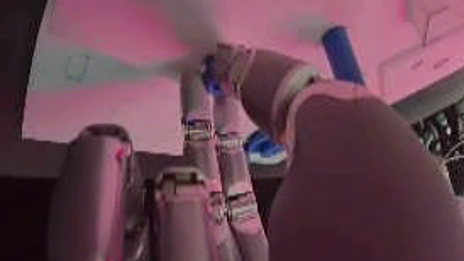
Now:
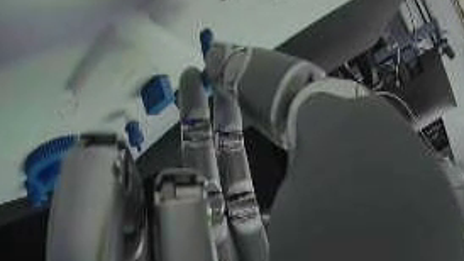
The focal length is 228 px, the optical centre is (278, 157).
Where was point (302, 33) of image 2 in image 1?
[426, 88]
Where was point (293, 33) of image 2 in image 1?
[423, 88]
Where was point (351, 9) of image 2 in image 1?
[457, 74]
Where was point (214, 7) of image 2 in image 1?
[406, 71]
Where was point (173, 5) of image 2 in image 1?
[394, 67]
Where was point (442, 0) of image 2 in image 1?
out of view
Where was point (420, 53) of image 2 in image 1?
out of view
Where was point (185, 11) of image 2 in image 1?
[396, 71]
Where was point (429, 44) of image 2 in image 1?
out of view
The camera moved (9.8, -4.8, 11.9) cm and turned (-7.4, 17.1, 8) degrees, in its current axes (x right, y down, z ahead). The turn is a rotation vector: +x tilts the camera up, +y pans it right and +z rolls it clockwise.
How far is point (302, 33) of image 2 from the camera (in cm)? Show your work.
Match in image 1: (426, 88)
Lens distortion: too large to triangulate
Depth by eye ≈ 25.4 cm
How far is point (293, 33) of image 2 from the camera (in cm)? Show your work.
Match in image 1: (423, 88)
Lens distortion: too large to triangulate
Depth by eye ≈ 23.9 cm
